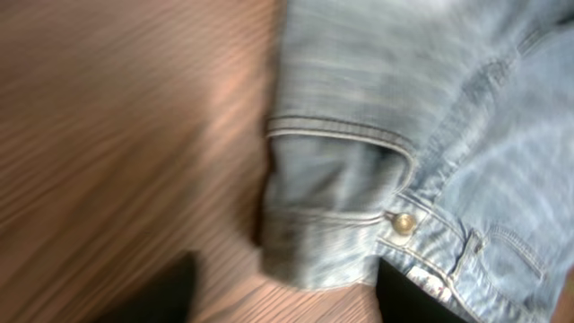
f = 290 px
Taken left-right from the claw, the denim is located 11 cm to the right.
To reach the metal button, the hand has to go right.
